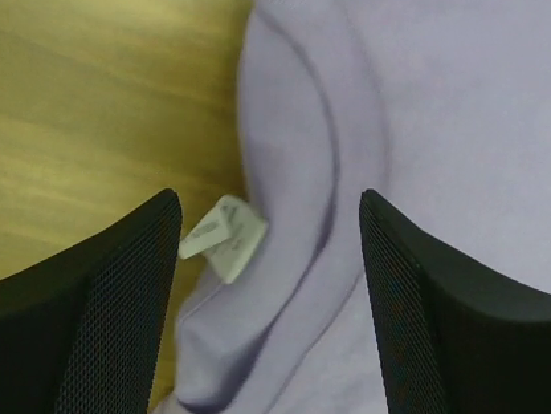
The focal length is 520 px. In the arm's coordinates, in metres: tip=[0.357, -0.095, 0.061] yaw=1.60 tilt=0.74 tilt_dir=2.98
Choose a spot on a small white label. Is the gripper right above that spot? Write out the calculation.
Small white label: pixel (221, 238)
Spot straight below the gripper: (251, 161)
Gap right in the picture ~ -0.012 m
Gap up in the picture ~ -0.027 m
Picture right, in the arm's axes = (cos(yaw), sin(yaw)) = (cos(1.60), sin(1.60)) = (-0.029, 1.000)
Picture up, in the arm's axes = (-sin(yaw), cos(yaw)) = (-1.000, -0.029)
Move = gap right * picture right + gap up * picture up = -0.012 * (-0.029, 1.000) + (-0.027) * (-1.000, -0.029) = (0.027, -0.011) m
Goal = tip + move = (0.357, -0.095) + (0.027, -0.011) = (0.384, -0.106) m
Distance to move = sqrt(0.027**2 + (-0.011)**2) = 0.029 m
Lined up (within 0.02 m)? 0.029 >= 0.02, so no
